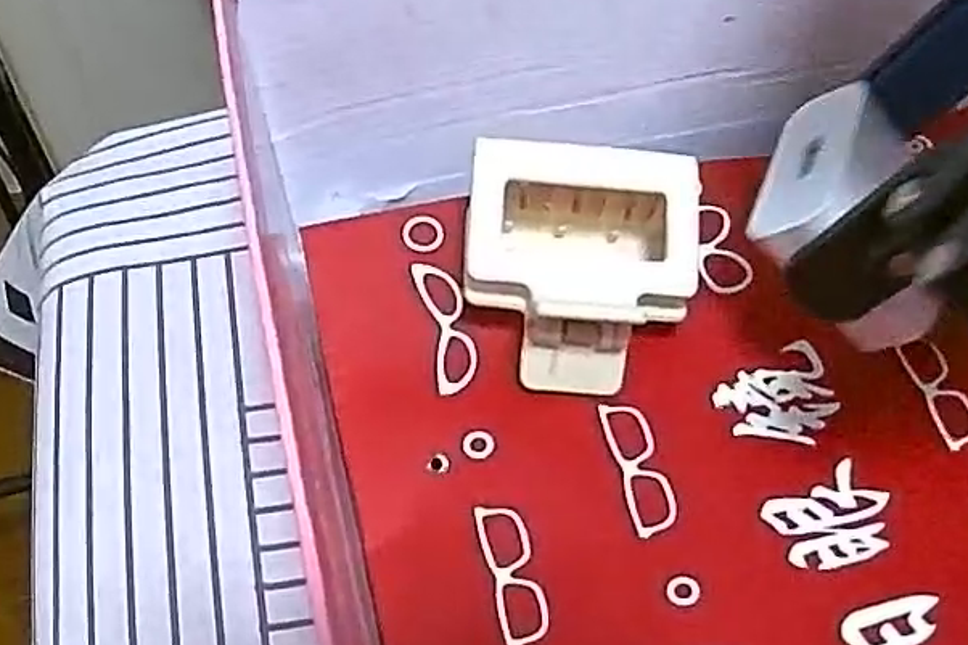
- Suppose a toss meant for the white charger cube @ (811, 177) hit the cream hair clip instead. Did it go wide to the left or right of the target, as seen by the camera?
- Left.
- To find the white charger cube @ (811, 177) in a copy of this photo rotated 180 degrees, should you look on the left or right?
- Left.
